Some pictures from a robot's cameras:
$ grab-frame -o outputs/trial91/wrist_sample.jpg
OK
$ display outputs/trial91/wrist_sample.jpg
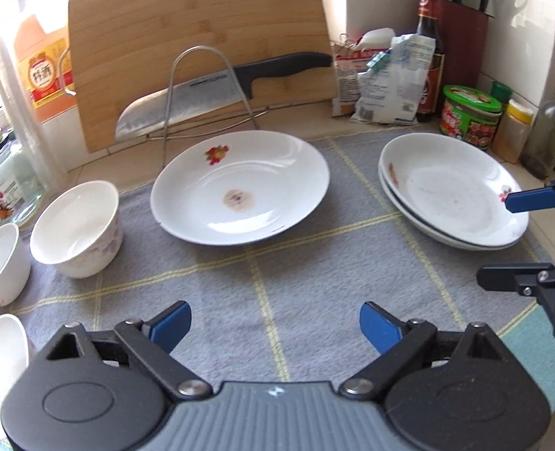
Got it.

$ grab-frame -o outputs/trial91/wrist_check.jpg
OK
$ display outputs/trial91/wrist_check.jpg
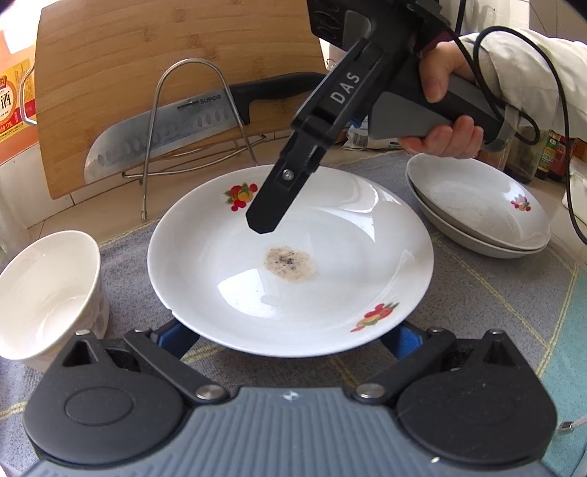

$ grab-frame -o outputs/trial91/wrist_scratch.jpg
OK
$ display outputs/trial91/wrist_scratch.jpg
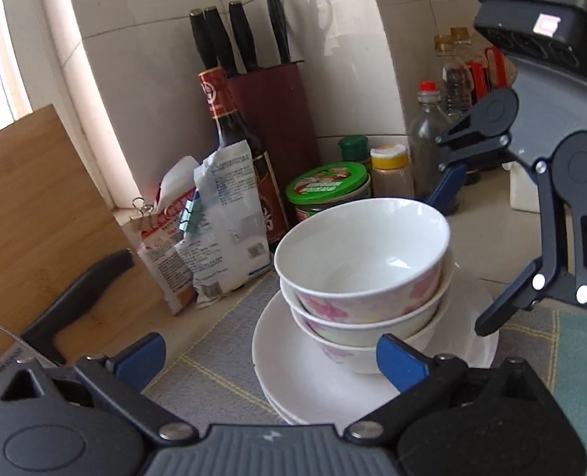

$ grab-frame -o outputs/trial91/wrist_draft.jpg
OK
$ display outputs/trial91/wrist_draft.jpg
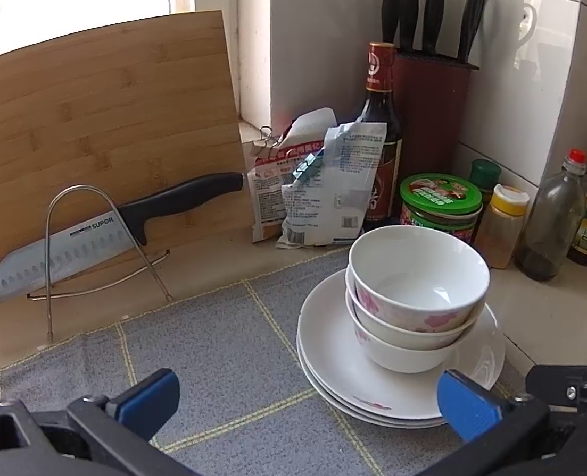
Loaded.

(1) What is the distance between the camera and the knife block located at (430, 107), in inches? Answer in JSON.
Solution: {"answer_in": 18.2}
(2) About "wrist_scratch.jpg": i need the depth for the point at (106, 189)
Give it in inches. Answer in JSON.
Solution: {"answer_in": 16.8}
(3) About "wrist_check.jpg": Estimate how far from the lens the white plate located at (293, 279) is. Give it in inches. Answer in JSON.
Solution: {"answer_in": 6.6}
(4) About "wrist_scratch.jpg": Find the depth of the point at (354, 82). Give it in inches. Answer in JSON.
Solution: {"answer_in": 15.8}
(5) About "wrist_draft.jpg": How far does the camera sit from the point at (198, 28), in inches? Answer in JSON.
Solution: {"answer_in": 14.7}
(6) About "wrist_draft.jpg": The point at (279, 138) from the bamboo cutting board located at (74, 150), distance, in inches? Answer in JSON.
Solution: {"answer_in": 10.0}
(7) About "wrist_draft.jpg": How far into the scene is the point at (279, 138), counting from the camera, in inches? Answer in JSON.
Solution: {"answer_in": 19.6}
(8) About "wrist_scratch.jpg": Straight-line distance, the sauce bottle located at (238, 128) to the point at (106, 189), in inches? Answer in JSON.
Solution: {"answer_in": 9.2}
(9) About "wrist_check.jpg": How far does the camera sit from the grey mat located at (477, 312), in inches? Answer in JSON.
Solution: {"answer_in": 6.6}
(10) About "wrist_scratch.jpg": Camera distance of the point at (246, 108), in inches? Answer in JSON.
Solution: {"answer_in": 14.7}
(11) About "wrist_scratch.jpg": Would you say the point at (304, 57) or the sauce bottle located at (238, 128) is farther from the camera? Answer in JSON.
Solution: {"answer": "point at (304, 57)"}
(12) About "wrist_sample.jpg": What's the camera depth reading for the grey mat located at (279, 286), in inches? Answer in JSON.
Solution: {"answer_in": 8.7}
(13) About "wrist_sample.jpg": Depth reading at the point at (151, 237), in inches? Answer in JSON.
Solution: {"answer_in": 10.5}
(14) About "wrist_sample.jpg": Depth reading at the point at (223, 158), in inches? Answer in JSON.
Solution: {"answer_in": 13.2}
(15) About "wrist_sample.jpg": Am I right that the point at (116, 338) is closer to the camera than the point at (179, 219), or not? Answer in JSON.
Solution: {"answer": true}
